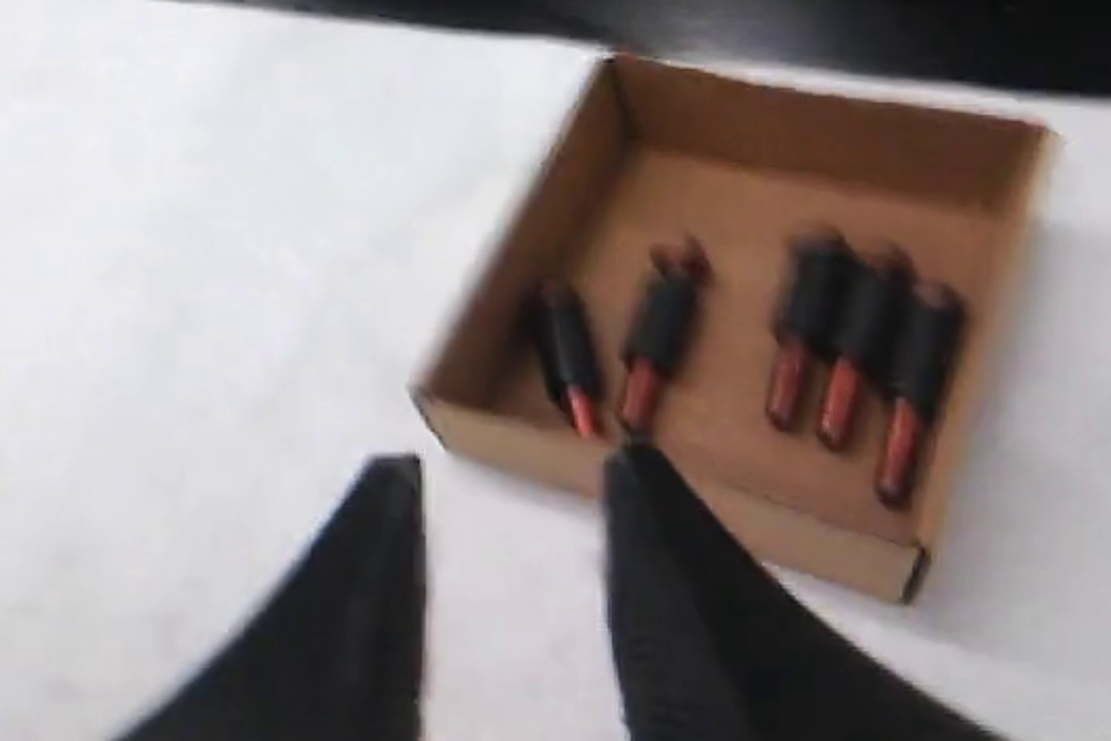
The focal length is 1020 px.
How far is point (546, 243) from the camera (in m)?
0.422
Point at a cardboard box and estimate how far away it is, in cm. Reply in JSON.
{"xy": [734, 226], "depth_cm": 44.0}
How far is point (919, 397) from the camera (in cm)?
35.5
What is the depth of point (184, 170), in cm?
55.3
